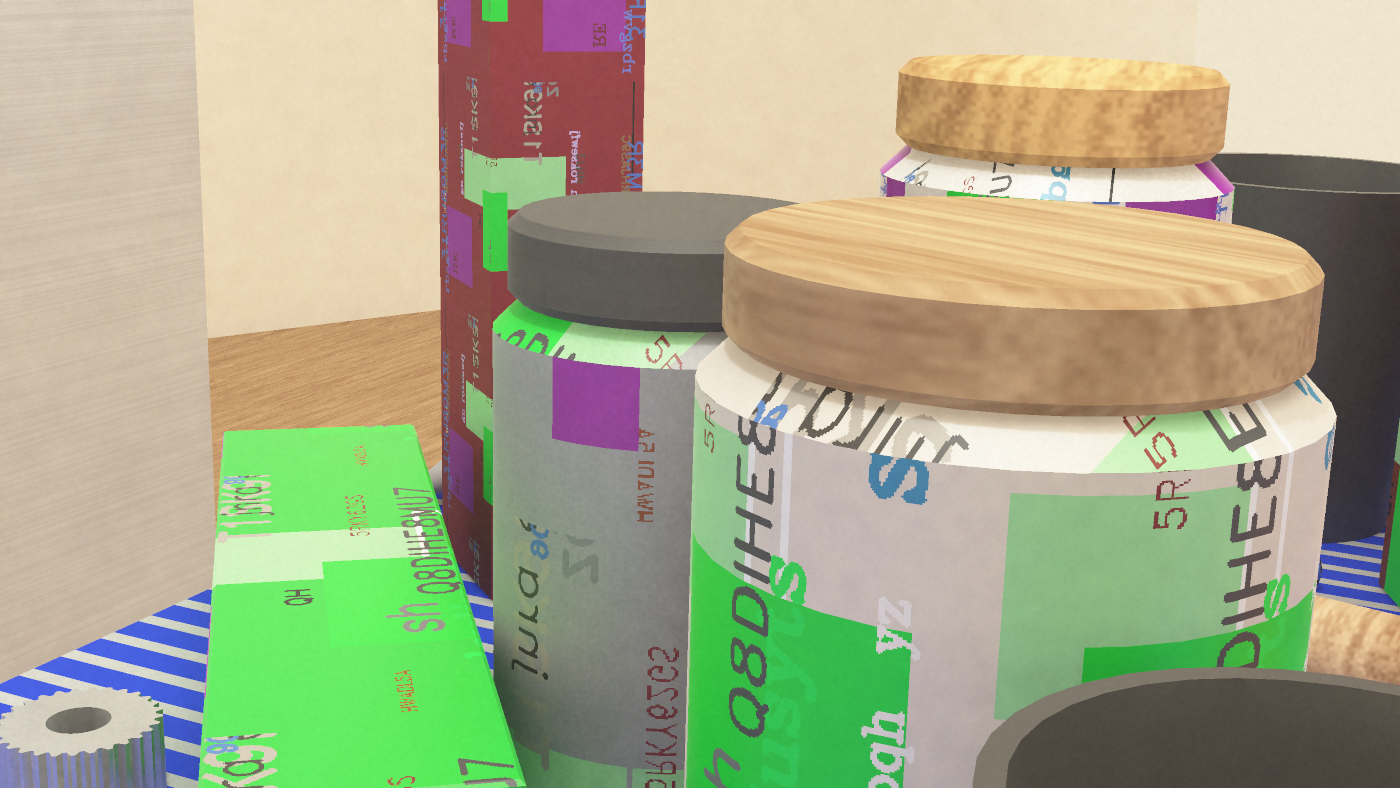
Q1. Let me know how far beyond the jar at (989, 475) point (1344, 448) sits along the viewing direction. In inches, please. Digits only.
A1. 11.2

Q2. which is nearer, point (368, 558) or point (214, 177)
A2. point (368, 558)

Q3. Estimate depth: point (826, 394). In inches, please. Digits only.
A3. 8.4

Q4. For this photo, is point (703, 372) or point (226, 556) closer to the camera?
A4. point (703, 372)

Q5. Could you estimate how far point (557, 762) is from the camera (inches)? Digits only.
A5. 12.0

